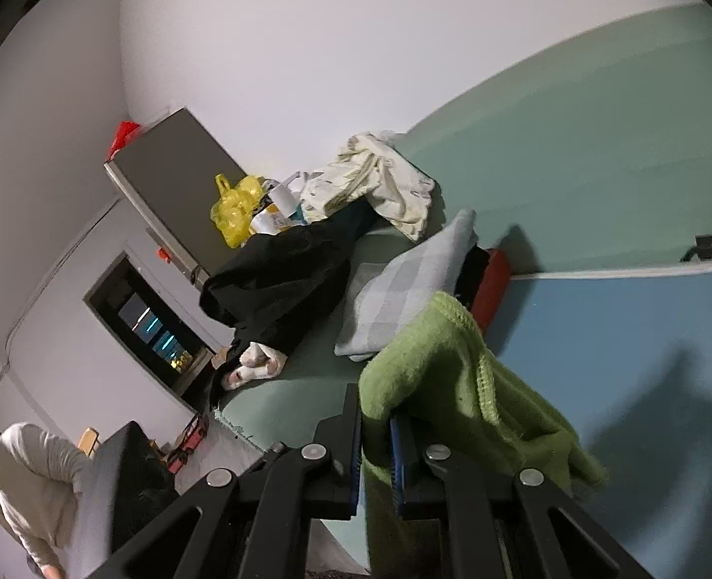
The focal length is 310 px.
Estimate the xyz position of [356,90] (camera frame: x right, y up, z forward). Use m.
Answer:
(-0.003, 0.516, 0.673)

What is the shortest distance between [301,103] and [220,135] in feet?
1.97

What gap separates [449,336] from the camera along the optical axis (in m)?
0.10

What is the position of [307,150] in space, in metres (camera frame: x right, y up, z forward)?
(-0.167, 0.473, 0.957)

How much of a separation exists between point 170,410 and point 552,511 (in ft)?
9.78

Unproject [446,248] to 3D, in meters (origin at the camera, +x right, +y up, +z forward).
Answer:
(0.148, 0.069, 0.485)

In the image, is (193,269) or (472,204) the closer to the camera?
(472,204)

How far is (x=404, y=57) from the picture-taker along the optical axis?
0.53 m

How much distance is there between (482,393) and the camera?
9.5cm

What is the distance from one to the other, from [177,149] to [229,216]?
1.461 ft

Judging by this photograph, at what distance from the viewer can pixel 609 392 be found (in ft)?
0.90

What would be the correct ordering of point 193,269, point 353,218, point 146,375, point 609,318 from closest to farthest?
point 609,318 → point 353,218 → point 193,269 → point 146,375

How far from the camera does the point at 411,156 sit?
0.64 metres

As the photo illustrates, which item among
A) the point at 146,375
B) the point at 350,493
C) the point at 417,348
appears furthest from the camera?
the point at 146,375

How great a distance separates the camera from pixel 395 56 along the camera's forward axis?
0.54m

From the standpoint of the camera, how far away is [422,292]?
1.532ft

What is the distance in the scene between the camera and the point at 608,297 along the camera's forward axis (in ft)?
1.22

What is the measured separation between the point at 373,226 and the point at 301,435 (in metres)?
0.53

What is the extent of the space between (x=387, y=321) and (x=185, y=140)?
4.314 feet

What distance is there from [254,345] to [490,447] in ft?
1.73

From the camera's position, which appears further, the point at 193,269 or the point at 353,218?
the point at 193,269

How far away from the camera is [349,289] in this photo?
0.62 m

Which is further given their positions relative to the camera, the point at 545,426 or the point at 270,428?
the point at 270,428
